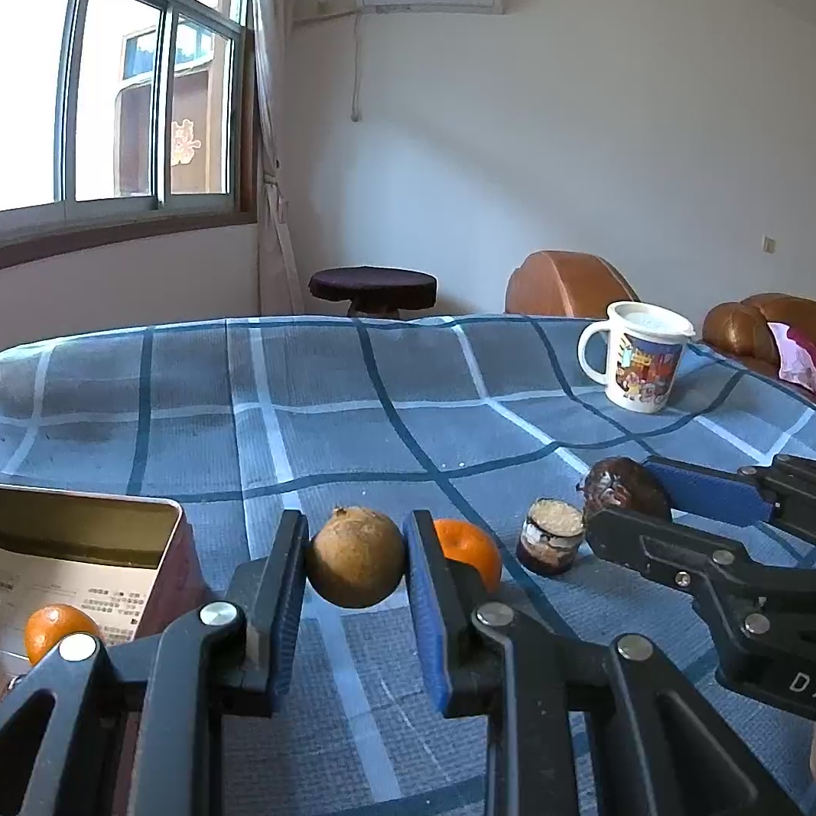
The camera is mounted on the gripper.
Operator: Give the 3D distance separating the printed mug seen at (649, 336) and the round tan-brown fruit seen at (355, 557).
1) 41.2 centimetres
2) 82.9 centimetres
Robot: 1
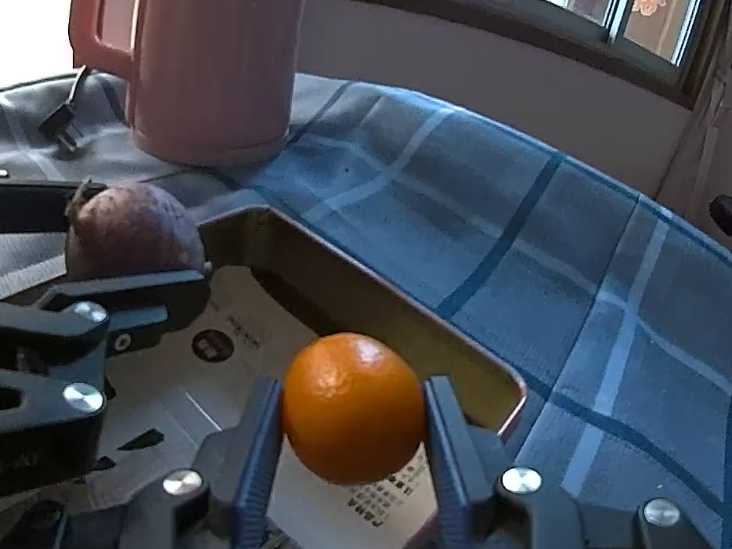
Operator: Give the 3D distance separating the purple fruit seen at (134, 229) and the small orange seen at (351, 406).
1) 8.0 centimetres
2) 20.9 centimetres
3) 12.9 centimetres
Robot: 1
